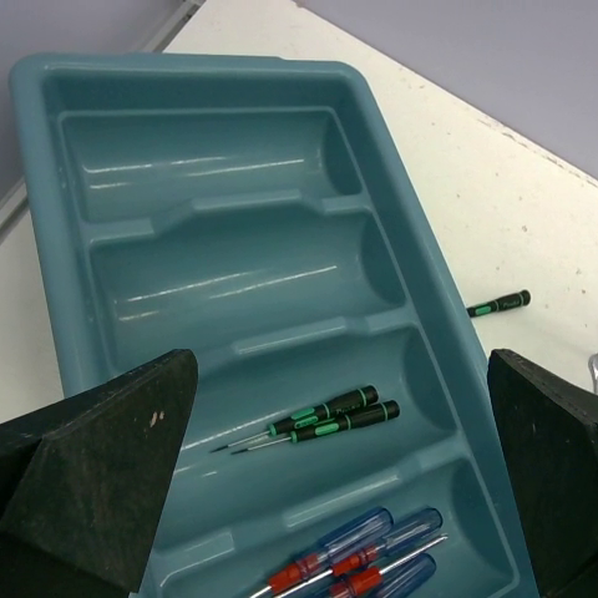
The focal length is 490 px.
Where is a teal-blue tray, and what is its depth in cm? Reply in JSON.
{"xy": [227, 212], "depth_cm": 39.2}
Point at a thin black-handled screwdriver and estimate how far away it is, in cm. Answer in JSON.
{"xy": [369, 416], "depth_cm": 42.3}
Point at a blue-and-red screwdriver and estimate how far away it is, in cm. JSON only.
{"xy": [421, 523], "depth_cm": 40.6}
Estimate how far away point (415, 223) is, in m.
0.429
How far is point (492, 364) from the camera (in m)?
0.149
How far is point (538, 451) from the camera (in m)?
0.110
